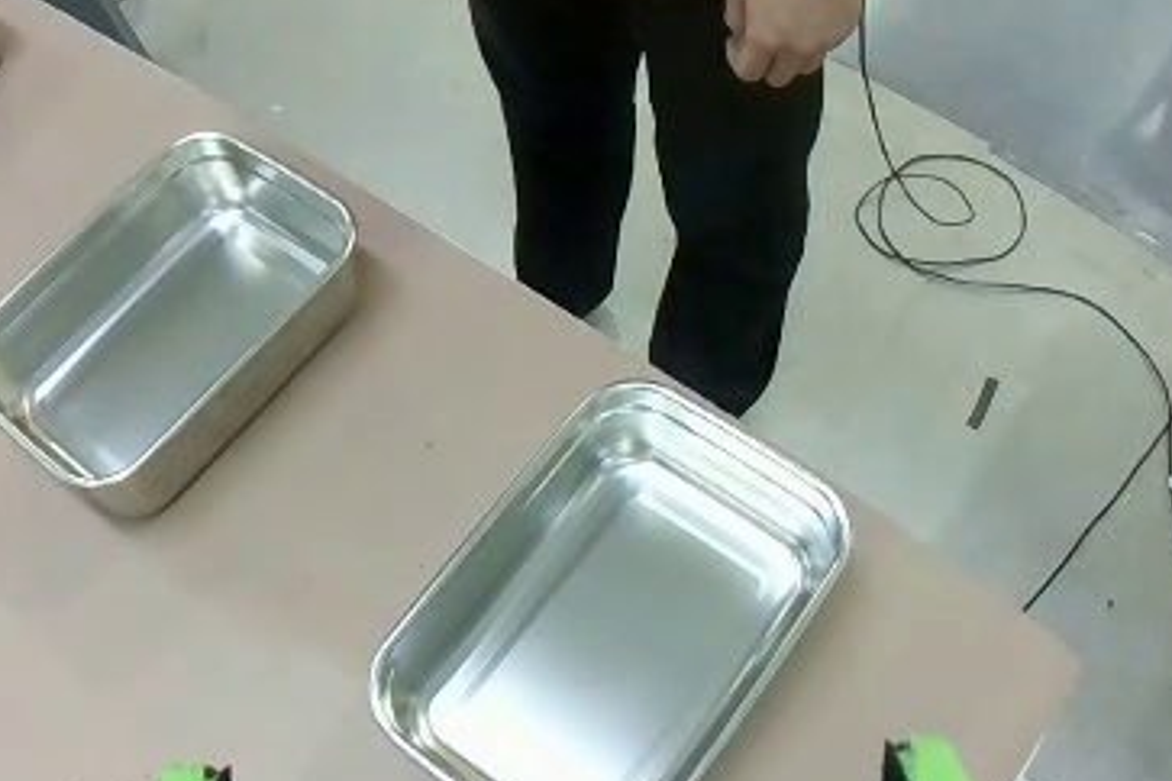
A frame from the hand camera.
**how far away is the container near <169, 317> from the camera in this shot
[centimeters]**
~58.9cm

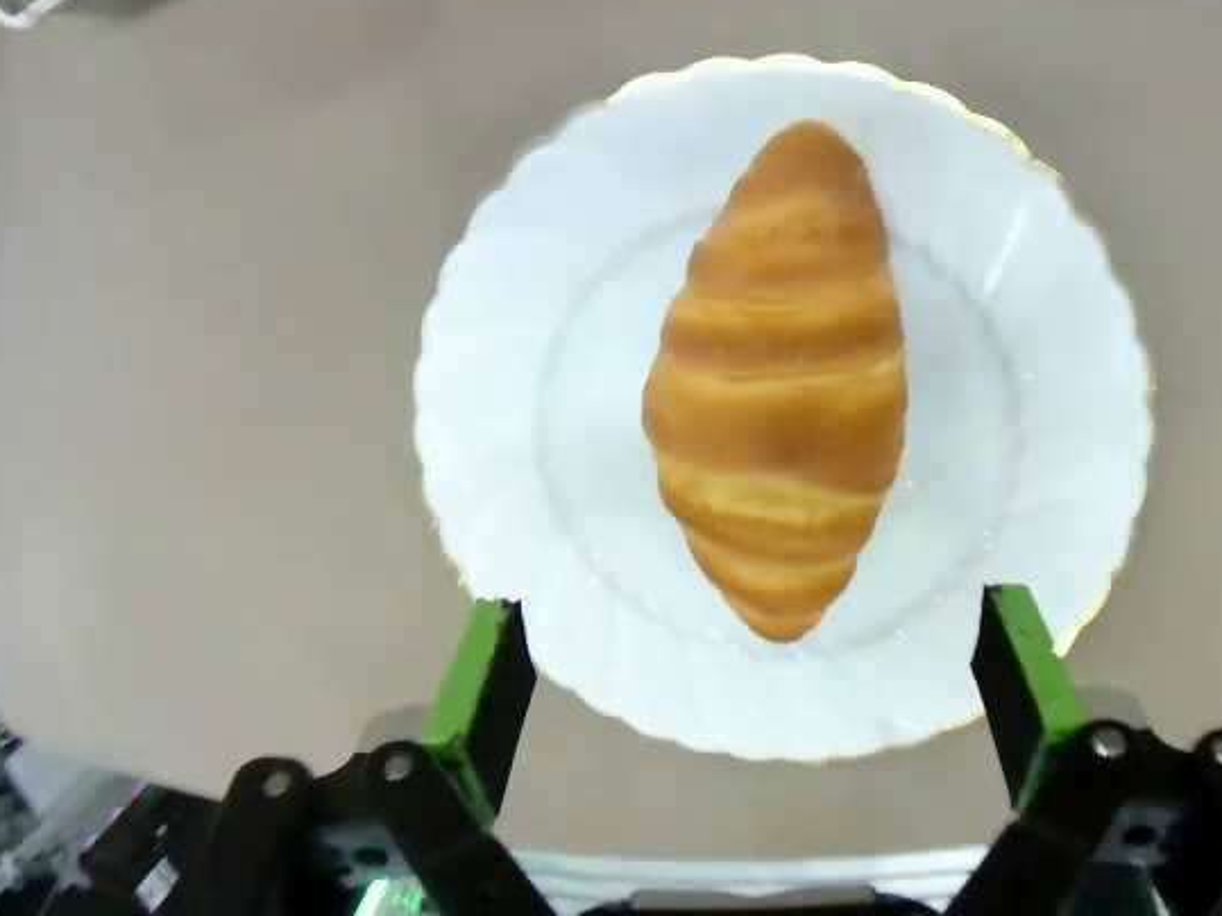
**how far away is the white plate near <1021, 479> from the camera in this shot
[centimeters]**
~22.8cm

